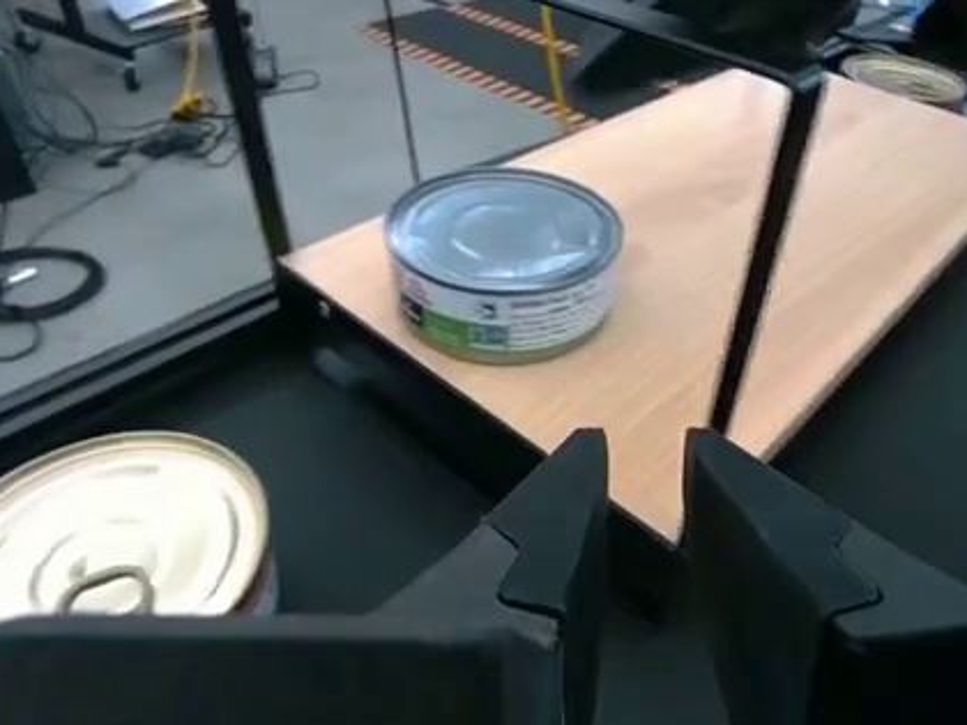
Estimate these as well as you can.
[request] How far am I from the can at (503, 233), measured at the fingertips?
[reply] 17.5 centimeters
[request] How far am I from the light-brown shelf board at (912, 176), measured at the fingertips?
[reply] 36.5 centimeters
